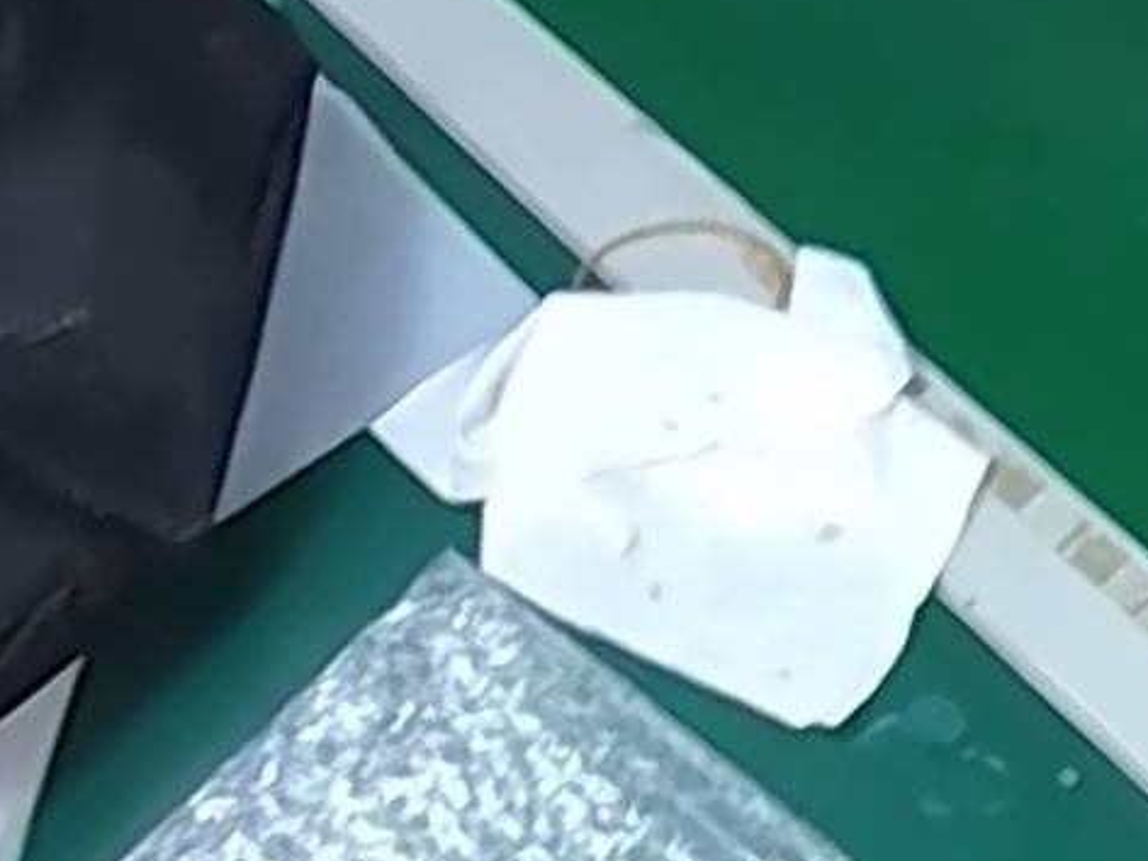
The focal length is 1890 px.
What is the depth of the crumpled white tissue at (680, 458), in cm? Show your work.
Opposite edges: (553, 294), (875, 696)
Physical span ≈ 12.2 cm
Span in pixels = √((875 − 553)² + (696 − 294)²) = 515 px
Distance = focal length × physical span ÷ span in pixels = 1890 × 12.2 ÷ 515 = 44.8 cm
